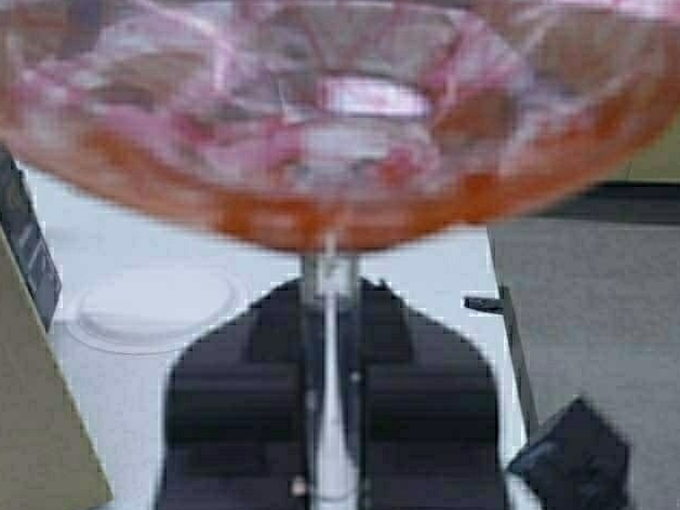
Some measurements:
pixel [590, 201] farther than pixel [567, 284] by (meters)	0.66
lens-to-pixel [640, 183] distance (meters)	3.43
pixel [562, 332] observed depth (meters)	2.32
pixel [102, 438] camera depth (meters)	0.64
